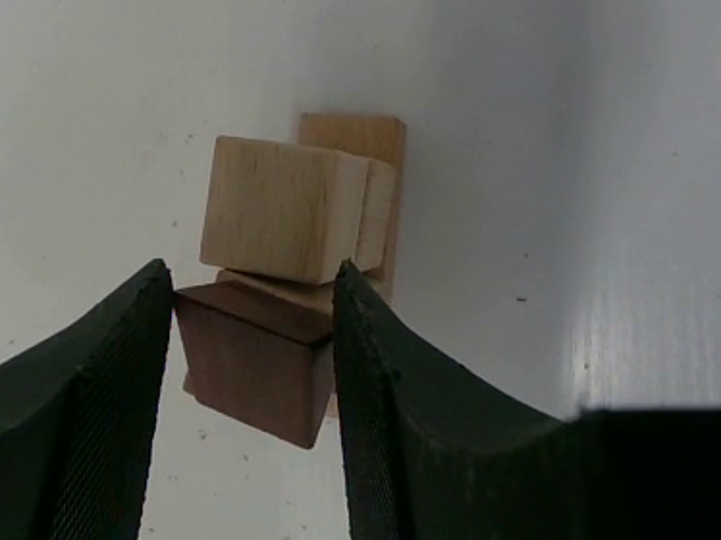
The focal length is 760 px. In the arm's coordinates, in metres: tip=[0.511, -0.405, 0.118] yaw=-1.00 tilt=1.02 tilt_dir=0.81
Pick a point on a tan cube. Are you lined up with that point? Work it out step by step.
Tan cube: at (284, 215)
Where the gripper would land if it went straight down: (281, 275)
Error right in the image ≈ 0.000 m
Error up in the image ≈ 0.013 m
Image right, in the arm's axes = (cos(yaw), sin(yaw)) = (cos(-1.00), sin(-1.00)) = (0.540, -0.841)
Image up, in the arm's axes = (-sin(yaw), cos(yaw)) = (0.841, 0.540)
Move = error right × image right + error up × image up = 0.000 × (0.540, -0.841) + 0.013 × (0.841, 0.540) = (0.011, 0.007) m
New position = tip + move = (0.511, -0.405) + (0.011, 0.007) = (0.522, -0.398) m
Length of the move = √(0.011² + 0.007²) = 0.013 m
Lined up (within 0.02 m)? 0.013 < 0.02, so yes
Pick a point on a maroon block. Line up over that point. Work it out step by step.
Maroon block: at (259, 350)
Where the gripper would land if it went straight down: (281, 275)
Error right in the image ≈ 0.002 m
Error up in the image ≈ -0.014 m
Image right, in the arm's axes = (cos(yaw), sin(yaw)) = (cos(-1.00), sin(-1.00)) = (0.540, -0.841)
Image up, in the arm's axes = (-sin(yaw), cos(yaw)) = (0.841, 0.540)
Move = error right × image right + error up × image up = 0.002 × (0.540, -0.841) + (-0.014) × (0.841, 0.540) = (-0.011, -0.009) m
New position = tip + move = (0.511, -0.405) + (-0.011, -0.009) = (0.500, -0.414) m
Length of the move = √((-0.011)² + (-0.009)²) = 0.014 m
Lined up already (within 0.02 m)? 0.014 < 0.02, so yes
